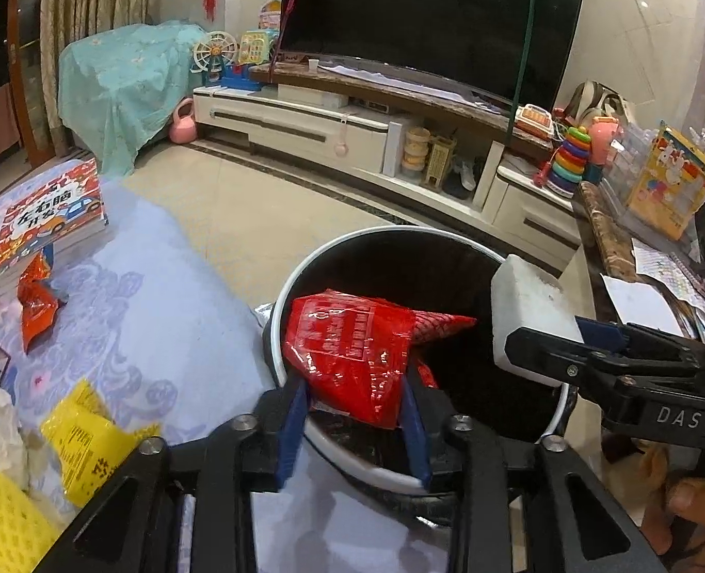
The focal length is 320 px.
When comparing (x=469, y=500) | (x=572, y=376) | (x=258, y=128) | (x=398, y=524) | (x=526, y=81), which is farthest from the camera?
(x=258, y=128)

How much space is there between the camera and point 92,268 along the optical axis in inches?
8.64

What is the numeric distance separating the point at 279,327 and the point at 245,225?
97.3cm

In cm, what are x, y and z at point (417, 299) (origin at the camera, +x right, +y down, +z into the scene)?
(6.0, 1.2, 28.9)

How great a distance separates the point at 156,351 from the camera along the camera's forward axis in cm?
17.4

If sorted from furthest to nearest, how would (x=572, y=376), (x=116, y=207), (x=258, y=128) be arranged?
(x=258, y=128)
(x=116, y=207)
(x=572, y=376)

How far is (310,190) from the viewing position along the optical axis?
1.24 meters

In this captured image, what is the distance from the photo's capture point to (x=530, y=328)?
0.446 ft

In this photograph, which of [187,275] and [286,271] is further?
[286,271]

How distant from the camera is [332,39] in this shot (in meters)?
1.03

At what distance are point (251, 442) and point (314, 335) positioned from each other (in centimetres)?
4.5

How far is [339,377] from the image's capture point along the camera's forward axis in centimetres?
9.9

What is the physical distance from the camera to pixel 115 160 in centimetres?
119.0

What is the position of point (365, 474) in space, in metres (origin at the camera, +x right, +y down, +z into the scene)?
(0.006, 0.087, 0.130)

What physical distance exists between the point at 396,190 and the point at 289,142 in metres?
0.52

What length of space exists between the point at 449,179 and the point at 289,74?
0.78m

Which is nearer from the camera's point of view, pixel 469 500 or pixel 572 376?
pixel 469 500

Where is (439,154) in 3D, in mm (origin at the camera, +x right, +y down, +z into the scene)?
(313, -475, 1047)

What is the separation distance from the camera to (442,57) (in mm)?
905

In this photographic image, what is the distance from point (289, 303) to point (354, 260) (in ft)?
0.25

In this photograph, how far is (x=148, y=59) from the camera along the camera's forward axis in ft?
3.68

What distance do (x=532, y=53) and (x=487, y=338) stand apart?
3.464ft

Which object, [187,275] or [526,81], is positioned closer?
[187,275]
